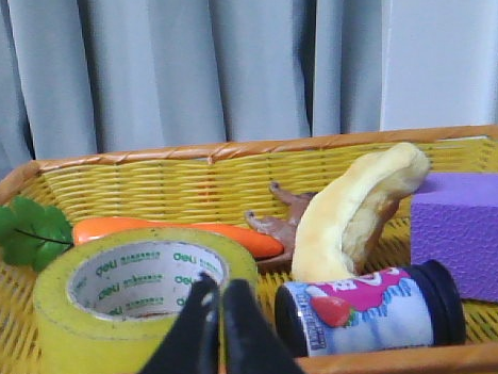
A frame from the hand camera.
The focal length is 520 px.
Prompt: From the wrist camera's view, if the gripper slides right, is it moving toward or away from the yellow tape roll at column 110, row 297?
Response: Away from

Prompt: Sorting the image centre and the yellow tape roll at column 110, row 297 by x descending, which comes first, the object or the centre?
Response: The centre

